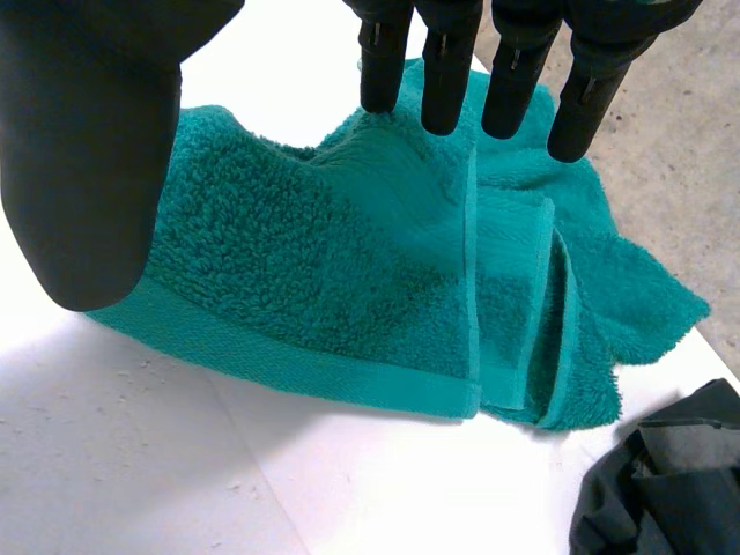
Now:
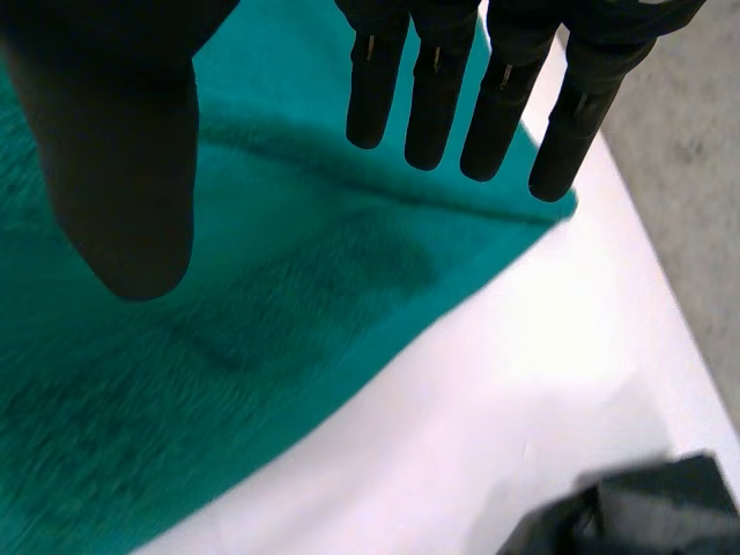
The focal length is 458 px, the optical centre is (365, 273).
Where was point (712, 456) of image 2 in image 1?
[723, 380]
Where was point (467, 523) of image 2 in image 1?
[537, 495]
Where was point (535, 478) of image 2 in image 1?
[581, 439]
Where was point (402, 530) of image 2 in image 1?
[483, 515]
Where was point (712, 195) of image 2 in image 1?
[643, 154]
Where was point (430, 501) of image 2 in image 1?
[498, 481]
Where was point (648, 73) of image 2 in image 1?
[557, 61]
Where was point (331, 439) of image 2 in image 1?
[392, 440]
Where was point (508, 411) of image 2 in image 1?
hidden
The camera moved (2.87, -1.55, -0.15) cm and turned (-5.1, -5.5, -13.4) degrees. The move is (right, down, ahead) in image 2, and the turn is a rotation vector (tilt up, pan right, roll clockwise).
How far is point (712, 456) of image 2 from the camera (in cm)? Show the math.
In image 1: (723, 380)
Lens distortion: small
With the camera's turn undone = (723, 380) rotated by (5.1, 5.5, 13.4) degrees = (756, 434)
Shift in x = 756 − 712 = 44 px
Pixels from centre = 756 − 365 = 391 px
Depth = (focal length × move right − pixels from centre × move ahead) / shift = (458 × 2.87 − 391 × (-0.15)) / 44 = (1314.46 − (-58.65)) / 44 = 1373.11 / 44 = 31.2 cm
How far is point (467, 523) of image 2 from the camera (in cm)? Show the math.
In image 1: (537, 495)
Lens distortion: small
With the camera's turn undone = (537, 495) rotated by (5.1, 5.5, 13.4) degrees = (528, 492)
Shift in x = 528 − 467 = 61 px
Pixels from centre = 528 − 365 = 163 px
Depth = (focal length × move right − pixels from centre × move ahead) / shift = (458 × 2.87 − 163 × (-0.15)) / 61 = (1314.46 − (-24.45)) / 61 = 1338.91 / 61 = 21.9 cm
